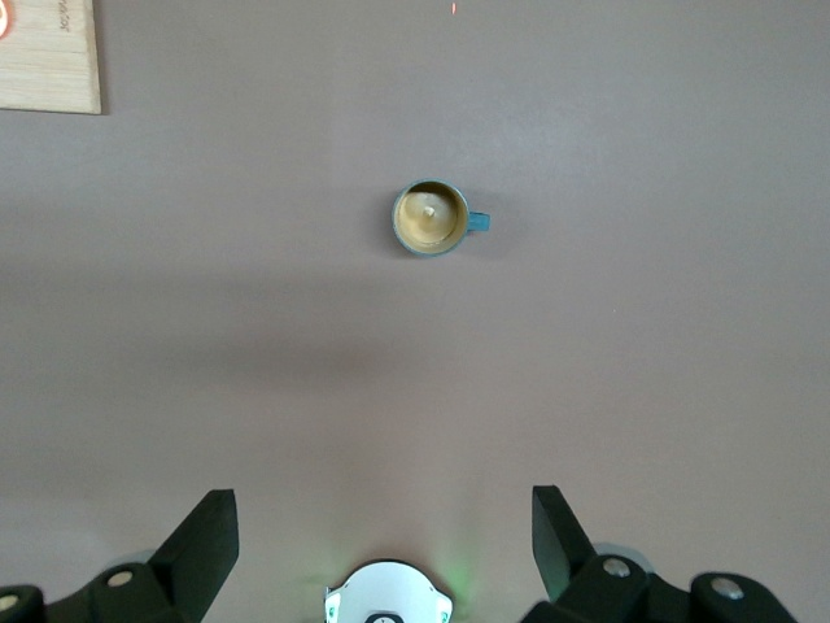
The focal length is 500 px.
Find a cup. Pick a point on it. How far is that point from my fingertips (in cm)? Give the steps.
Where the fingertips would meet: at (385, 496), depth: about 16.4 cm
Cup: at (433, 219), depth: about 61.8 cm
Ahead = object depth - fingertip depth = 61.8 - 16.4 = 45.4 cm
Right of the fingertips: about 3.0 cm
Down from the fingertips: about -17.5 cm
Straight-line distance = sqrt(ahead^2 + right^2 + down^2) = sqrt(45.4^2 + 3.0^2 + (-17.5)^2) = 48.7 cm
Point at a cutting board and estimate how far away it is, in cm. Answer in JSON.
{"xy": [47, 44], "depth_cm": 57.3}
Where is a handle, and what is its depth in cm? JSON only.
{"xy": [480, 221], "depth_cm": 60.9}
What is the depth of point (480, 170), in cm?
61.3
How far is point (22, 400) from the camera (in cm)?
68.5
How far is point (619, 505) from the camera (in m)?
0.718
